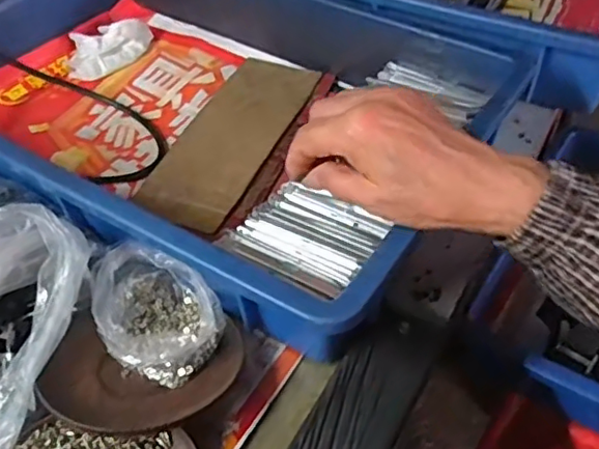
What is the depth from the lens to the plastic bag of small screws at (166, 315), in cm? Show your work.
Opposite edges: (91, 268), (223, 335)
True size across the view ≈ 8.9 cm
Apparent size = √((223 - 91)² + (335 - 268)²) = 148 px
Focal length ≈ 610 px
Depth = focal length × true size / apparent size = 610 × 8.9 / 148 = 36.7 cm
